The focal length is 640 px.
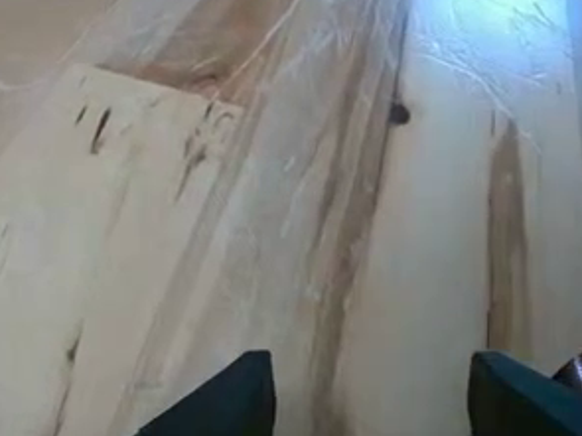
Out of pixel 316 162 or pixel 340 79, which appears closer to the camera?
pixel 316 162

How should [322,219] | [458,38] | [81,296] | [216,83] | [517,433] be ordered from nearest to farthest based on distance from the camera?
[517,433]
[81,296]
[322,219]
[216,83]
[458,38]

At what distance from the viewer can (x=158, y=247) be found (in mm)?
128

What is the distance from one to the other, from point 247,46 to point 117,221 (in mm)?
70

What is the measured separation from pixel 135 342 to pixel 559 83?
0.15m

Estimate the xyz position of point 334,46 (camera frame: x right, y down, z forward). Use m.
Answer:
(0.012, -0.048, 0.184)

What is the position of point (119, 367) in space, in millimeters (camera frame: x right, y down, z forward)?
(-30, 26, 110)

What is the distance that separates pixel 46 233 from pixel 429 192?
0.281ft

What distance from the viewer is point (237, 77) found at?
16.7 cm

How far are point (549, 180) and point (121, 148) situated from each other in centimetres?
10.5

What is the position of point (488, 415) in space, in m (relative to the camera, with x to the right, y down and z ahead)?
(0.028, 0.028, 0.089)

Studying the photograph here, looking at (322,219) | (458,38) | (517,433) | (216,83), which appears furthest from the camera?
(458,38)

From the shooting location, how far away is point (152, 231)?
0.13 metres

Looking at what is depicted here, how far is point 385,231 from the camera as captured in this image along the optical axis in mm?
141

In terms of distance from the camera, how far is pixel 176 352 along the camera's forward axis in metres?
0.11

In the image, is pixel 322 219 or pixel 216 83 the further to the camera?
pixel 216 83

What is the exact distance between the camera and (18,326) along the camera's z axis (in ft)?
0.37

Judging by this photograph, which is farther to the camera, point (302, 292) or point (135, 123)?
point (135, 123)

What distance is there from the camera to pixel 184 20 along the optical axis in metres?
0.18

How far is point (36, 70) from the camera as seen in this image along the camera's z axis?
0.16 metres

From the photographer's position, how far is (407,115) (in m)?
0.17

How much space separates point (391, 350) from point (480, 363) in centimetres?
2.5
